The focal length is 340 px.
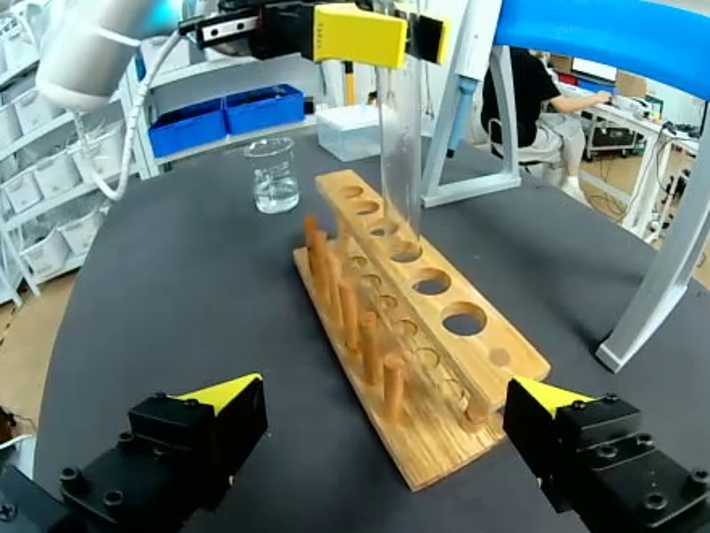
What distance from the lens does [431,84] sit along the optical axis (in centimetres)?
235.5

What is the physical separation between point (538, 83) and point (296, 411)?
5.718ft

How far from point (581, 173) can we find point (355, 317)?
2298 mm

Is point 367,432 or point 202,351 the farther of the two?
point 202,351

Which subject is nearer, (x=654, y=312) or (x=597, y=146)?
(x=654, y=312)

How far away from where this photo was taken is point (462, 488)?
0.519 ft

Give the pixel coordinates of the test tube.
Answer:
(400, 128)

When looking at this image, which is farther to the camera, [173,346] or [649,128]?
[649,128]

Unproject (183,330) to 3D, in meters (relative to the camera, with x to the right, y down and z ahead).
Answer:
(-0.156, 0.057, 0.277)

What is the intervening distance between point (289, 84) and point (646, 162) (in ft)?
7.282

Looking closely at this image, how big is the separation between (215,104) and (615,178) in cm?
319.4

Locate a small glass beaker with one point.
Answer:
[275,175]

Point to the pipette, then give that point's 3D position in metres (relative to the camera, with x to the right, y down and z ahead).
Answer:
(470, 28), at (0.106, -0.232, 0.258)

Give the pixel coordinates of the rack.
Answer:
(413, 328)

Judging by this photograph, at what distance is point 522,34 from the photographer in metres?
0.238

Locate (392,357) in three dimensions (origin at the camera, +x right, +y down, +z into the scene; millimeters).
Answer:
(17, 43, 155)

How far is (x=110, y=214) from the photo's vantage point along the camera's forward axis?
499mm

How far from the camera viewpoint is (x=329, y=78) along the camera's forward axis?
2.031 metres

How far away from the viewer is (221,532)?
14.3 cm

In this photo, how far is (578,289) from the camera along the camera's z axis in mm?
271

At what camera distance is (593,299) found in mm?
259
